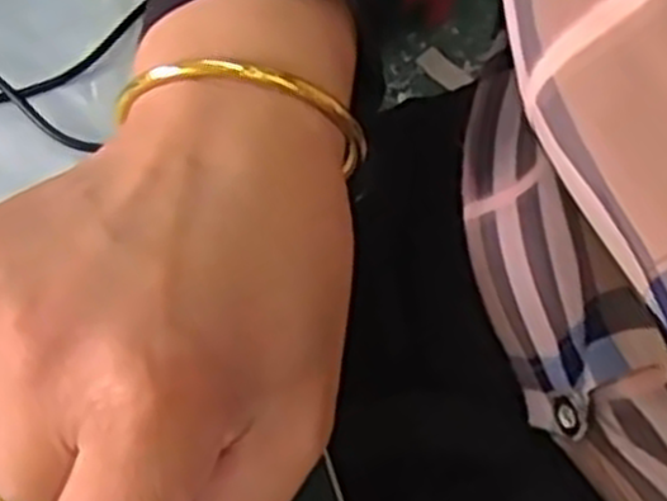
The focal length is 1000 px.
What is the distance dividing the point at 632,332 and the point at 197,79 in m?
0.143

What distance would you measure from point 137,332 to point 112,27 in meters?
0.212

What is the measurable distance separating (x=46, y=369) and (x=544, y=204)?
188mm

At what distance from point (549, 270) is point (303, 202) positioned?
0.124 meters

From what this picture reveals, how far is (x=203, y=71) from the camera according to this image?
0.777 ft

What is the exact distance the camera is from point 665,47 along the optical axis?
0.197 meters

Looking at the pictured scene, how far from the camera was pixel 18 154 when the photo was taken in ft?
1.133

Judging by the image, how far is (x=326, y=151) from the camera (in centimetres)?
23.7

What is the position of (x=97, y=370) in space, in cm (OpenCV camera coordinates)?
(-4.4, 2.2, 18.3)

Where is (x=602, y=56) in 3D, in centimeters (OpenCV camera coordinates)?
(5.5, -4.0, 21.0)

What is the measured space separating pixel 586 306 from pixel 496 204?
0.055m

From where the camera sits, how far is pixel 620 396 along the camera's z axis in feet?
0.987

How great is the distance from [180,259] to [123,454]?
0.133ft

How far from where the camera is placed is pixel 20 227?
214mm

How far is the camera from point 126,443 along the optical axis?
0.180 meters

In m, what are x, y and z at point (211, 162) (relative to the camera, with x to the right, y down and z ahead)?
(-0.027, -0.020, 0.221)

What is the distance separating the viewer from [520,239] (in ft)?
1.097

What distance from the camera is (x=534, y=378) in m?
0.335
